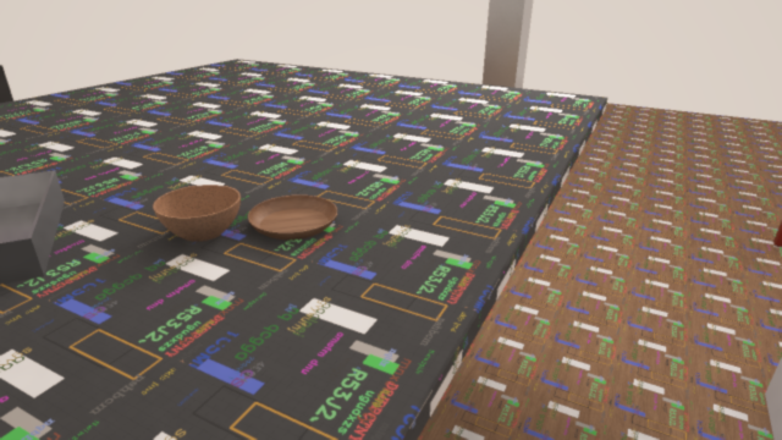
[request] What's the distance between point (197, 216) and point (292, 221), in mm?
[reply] 113 millimeters
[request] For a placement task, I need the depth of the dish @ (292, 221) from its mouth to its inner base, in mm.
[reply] 14 millimeters
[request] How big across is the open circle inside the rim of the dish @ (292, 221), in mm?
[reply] 100 millimeters
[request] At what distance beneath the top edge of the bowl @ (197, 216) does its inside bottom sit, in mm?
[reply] 35 millimeters
